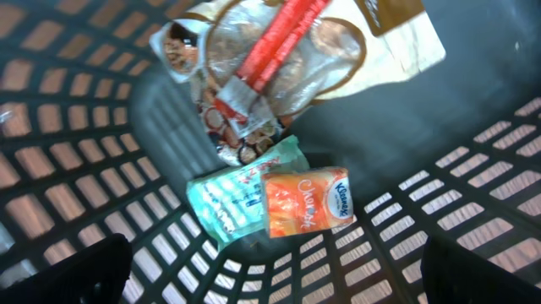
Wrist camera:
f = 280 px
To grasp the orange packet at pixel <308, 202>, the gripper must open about 5 cm.
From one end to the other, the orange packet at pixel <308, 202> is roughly 7 cm.
